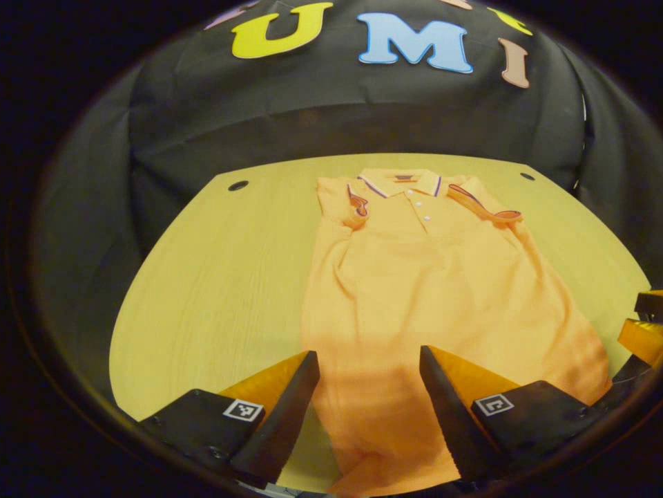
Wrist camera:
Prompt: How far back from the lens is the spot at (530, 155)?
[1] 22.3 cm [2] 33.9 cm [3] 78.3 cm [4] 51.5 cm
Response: 4

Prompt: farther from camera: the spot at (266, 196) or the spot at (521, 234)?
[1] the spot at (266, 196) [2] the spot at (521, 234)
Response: 1

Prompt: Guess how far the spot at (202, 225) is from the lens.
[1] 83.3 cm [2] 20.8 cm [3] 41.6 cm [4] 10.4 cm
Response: 3

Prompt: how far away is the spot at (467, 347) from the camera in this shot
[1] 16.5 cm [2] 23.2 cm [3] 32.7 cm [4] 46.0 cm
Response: 1

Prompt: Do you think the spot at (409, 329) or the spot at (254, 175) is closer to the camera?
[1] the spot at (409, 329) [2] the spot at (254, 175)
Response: 1

